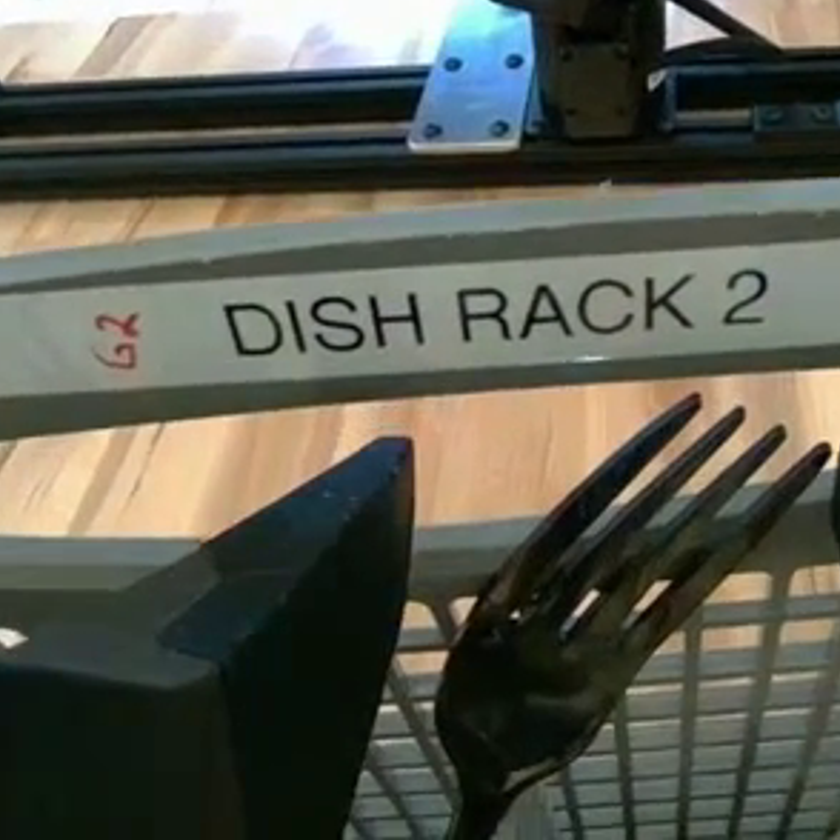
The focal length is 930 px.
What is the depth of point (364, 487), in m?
0.090
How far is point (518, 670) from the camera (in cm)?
12.1
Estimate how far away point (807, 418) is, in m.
0.320
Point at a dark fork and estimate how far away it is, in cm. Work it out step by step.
Pixel: (607, 561)
Opposite edges: (524, 543), (652, 653)
Size in pixels = sqrt((652 - 524)^2 + (653 - 543)^2) = 169 px
Real size ≈ 2.2 cm
Distance = focal length * real size / size in pixels = 930 * 2.2 / 169 = 12.1 cm
